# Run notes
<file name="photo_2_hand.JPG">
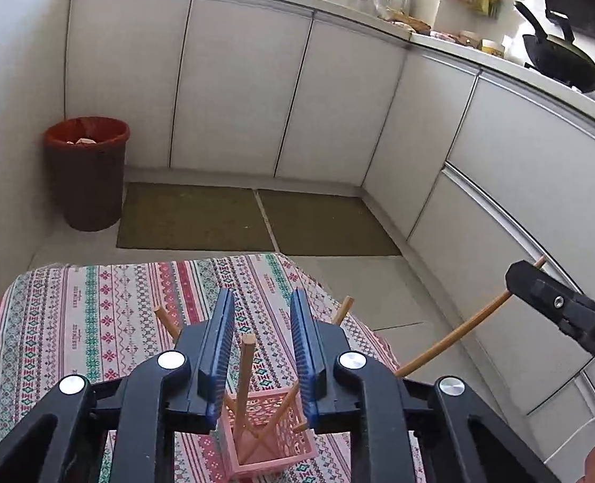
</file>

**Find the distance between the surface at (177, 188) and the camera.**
1175mm

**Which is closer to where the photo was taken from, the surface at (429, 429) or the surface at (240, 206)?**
the surface at (429, 429)

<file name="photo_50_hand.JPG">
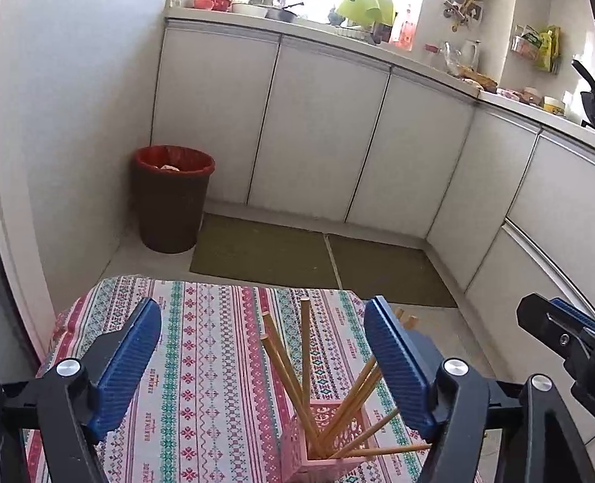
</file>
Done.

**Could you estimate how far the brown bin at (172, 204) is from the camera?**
925mm

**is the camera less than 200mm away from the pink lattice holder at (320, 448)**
no

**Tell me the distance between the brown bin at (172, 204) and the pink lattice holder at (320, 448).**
812mm

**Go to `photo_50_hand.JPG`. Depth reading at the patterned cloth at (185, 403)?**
366mm

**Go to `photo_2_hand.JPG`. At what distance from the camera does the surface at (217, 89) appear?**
967mm

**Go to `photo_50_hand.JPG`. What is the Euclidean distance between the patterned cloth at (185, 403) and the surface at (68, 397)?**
359mm

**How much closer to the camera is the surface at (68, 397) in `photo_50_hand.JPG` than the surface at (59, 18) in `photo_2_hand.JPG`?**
530mm

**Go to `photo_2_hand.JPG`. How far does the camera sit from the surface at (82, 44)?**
713mm

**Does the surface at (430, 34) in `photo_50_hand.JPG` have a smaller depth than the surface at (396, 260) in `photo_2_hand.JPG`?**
no

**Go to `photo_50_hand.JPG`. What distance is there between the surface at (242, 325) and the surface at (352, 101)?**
881mm

